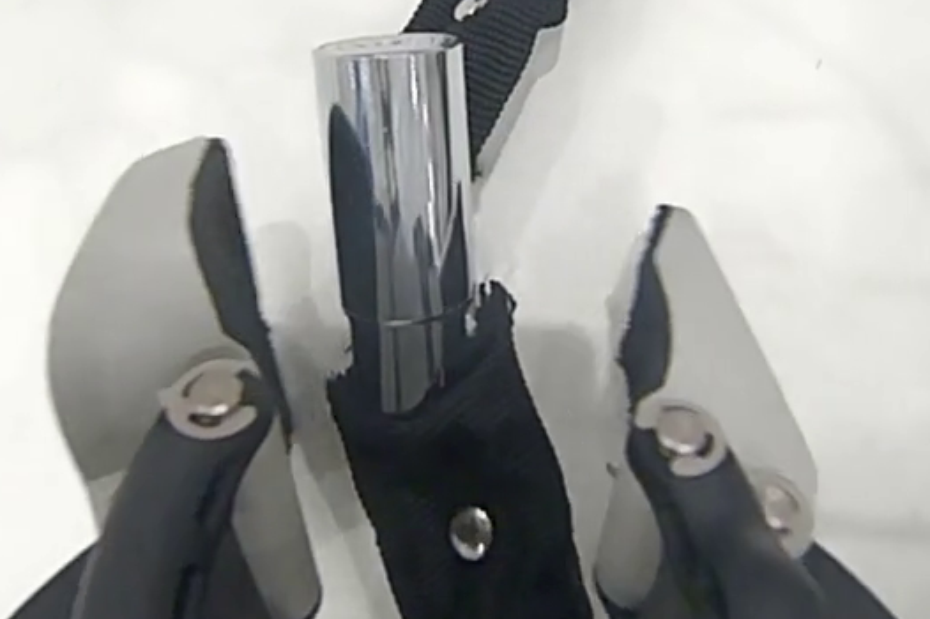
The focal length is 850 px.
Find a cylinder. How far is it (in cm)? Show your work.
Location: (396, 129)
Endpoints: (387, 38), (420, 403)
Size in pixels = √((420 - 387)² + (403 - 38)²) = 366 px
Actual size ≈ 4.7 cm
Depth = focal length · actual size / size in pixels = 850 · 4.7 / 366 = 10.9 cm
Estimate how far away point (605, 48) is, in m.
0.147
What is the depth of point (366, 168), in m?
0.109
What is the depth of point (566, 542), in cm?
11.4
